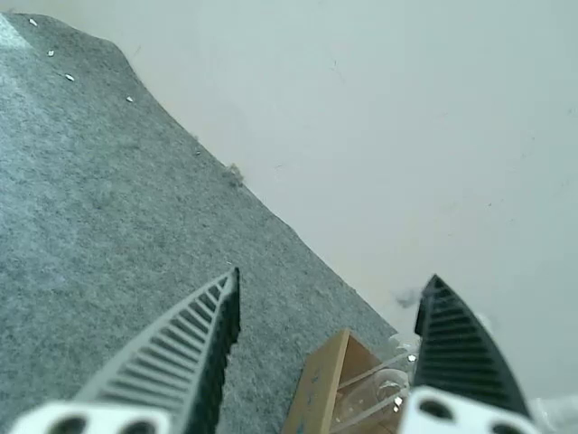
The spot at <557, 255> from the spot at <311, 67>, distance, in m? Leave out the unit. 0.347
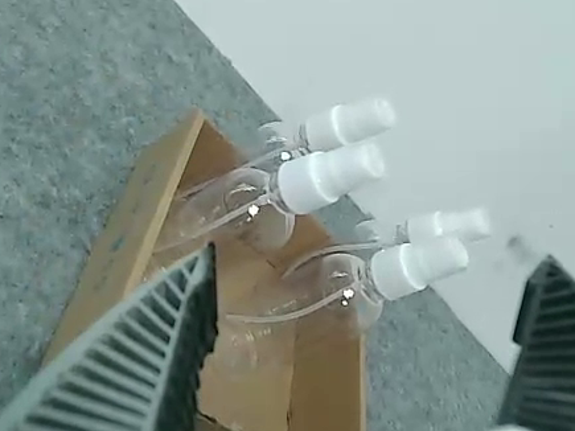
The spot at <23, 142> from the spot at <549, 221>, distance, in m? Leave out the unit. 0.455
